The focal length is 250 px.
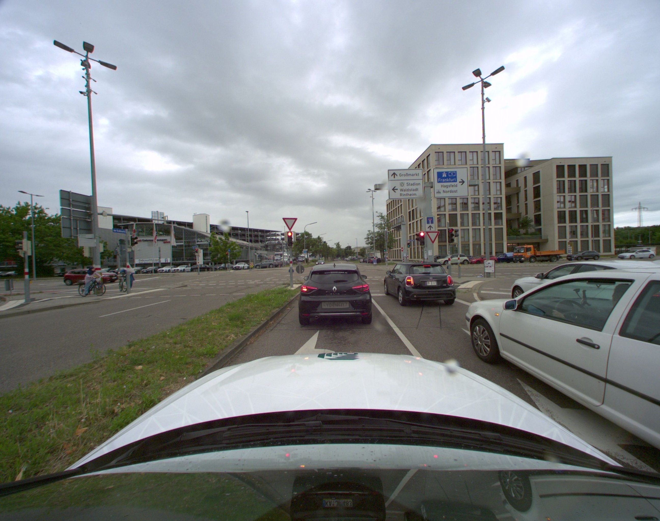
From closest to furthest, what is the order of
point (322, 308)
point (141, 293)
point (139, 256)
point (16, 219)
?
point (322, 308) < point (141, 293) < point (16, 219) < point (139, 256)

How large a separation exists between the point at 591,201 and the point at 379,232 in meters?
50.3

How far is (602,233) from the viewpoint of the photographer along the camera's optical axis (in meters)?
57.7

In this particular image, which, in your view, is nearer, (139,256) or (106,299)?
(106,299)

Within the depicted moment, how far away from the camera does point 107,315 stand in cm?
760

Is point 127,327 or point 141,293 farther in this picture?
point 141,293

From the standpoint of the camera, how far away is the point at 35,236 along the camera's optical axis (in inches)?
1568

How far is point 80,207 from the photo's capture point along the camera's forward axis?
1575 centimetres

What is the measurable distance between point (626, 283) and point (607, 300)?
183mm

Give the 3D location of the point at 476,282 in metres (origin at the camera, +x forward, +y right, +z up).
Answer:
(14.33, 8.22, -1.33)

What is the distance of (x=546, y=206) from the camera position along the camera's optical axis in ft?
196

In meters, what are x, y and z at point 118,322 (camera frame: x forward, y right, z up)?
(6.64, -5.81, -1.69)

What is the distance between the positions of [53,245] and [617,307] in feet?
203

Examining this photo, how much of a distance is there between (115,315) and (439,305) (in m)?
9.93

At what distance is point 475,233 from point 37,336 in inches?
2554

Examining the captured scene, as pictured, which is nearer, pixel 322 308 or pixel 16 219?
pixel 322 308

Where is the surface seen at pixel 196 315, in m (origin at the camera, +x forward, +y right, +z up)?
(6.95, -3.89, -1.57)

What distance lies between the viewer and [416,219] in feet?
217

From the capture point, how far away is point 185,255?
63326 millimetres

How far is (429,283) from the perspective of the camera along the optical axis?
7657mm

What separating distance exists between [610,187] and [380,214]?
54.5 m

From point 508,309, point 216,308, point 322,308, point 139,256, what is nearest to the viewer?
point 508,309

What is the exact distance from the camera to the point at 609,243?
57810 millimetres
